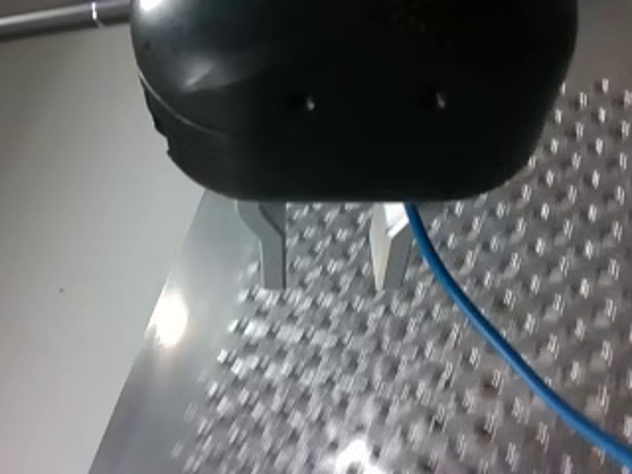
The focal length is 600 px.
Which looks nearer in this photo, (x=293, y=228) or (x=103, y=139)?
(x=293, y=228)

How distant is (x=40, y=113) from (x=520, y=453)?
75.16 inches

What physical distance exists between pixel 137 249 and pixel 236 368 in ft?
3.61

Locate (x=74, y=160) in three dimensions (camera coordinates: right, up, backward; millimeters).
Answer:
(-669, 210, -1639)

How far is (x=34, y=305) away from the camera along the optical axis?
1.39 metres

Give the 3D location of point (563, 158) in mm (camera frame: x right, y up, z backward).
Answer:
(122, 38, -306)

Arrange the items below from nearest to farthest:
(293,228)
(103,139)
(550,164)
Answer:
(550,164)
(293,228)
(103,139)

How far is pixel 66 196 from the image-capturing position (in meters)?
1.57

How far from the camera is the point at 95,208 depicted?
1.49 meters

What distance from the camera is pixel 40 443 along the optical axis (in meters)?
1.17

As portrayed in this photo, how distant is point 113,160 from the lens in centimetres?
156.3

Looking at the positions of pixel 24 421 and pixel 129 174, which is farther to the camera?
pixel 129 174

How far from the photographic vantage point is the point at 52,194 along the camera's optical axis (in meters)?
1.60

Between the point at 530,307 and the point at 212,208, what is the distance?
199 mm

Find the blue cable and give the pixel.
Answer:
(500, 346)

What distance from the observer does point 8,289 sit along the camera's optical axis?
1.46m

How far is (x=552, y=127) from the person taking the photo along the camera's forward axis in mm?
318
